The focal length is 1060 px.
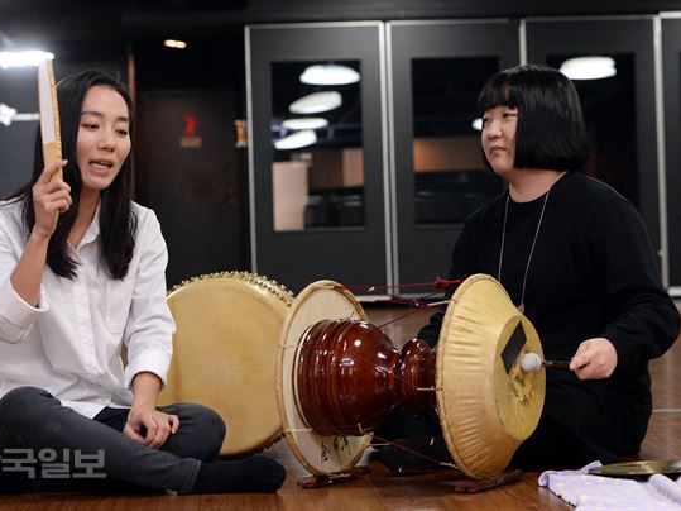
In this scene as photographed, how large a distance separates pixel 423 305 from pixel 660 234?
695cm

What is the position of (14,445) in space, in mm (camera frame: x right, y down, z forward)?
(-719, 420, 2332)

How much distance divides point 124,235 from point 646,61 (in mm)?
7267

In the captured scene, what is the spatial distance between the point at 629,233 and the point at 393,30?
658 cm

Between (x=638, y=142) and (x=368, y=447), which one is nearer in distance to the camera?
(x=368, y=447)

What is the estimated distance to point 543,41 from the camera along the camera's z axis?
8.86 metres

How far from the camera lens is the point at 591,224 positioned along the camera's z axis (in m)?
2.60

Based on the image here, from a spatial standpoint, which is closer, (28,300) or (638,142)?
(28,300)

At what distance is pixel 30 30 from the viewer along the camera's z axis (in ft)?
32.2

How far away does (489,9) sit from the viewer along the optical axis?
8.79 meters

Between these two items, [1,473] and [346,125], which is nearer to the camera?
[1,473]

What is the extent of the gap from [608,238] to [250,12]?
668 cm

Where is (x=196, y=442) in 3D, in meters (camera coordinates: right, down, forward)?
(-0.32, 0.42, 2.38)

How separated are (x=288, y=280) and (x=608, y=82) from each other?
3175 mm

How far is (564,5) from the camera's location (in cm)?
876

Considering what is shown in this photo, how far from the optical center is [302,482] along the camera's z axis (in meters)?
2.42

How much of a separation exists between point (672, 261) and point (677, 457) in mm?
6667

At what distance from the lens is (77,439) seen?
2250 mm

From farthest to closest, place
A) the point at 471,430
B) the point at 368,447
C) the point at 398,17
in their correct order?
the point at 398,17, the point at 368,447, the point at 471,430

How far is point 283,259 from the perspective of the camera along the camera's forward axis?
8.89 metres

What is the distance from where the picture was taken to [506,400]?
2.24 m

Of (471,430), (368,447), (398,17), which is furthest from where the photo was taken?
(398,17)

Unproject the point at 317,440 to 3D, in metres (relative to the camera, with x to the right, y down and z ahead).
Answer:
(-0.05, 0.42, 2.41)
